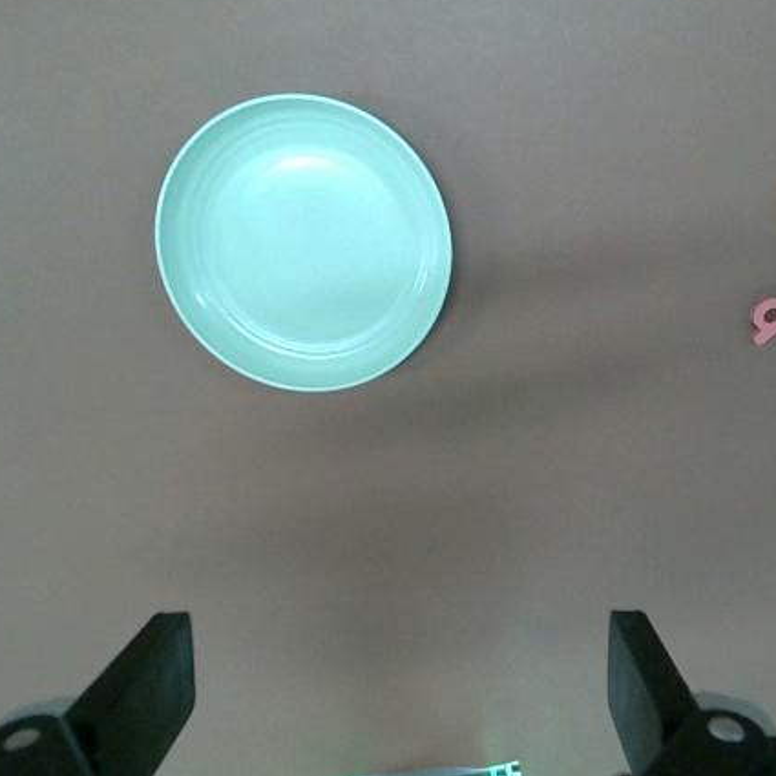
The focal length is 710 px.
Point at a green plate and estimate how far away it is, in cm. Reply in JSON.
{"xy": [305, 243], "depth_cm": 48.5}
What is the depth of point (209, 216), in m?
0.48
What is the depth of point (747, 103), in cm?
45.7
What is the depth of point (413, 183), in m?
0.46
